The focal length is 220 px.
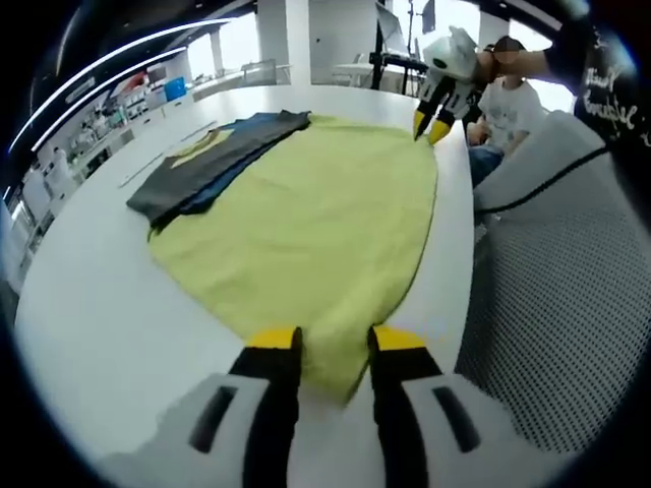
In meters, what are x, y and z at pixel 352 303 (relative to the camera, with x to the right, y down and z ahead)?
(0.012, 0.041, 0.135)

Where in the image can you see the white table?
[92, 325]

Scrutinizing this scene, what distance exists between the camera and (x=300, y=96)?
53.7cm

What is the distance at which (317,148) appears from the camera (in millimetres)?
278

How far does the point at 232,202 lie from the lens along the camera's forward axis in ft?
0.67

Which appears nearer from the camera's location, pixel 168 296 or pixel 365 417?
pixel 365 417

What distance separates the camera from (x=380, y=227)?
0.593ft

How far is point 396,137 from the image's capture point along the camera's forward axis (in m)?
0.31

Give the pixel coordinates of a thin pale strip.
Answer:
[136, 176]

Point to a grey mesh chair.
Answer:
[554, 295]

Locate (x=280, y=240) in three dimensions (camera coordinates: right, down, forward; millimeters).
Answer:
(-44, 0, 171)

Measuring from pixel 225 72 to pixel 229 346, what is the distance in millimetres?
5247

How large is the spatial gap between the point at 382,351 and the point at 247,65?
3.31m

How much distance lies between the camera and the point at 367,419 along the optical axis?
0.09 meters

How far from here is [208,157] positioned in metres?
0.28

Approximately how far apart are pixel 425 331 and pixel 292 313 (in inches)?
3.45

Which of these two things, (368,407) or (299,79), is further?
(299,79)

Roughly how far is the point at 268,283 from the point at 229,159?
0.22 metres

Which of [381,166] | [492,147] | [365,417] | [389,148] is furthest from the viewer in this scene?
[492,147]

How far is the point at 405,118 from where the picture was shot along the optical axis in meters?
0.39
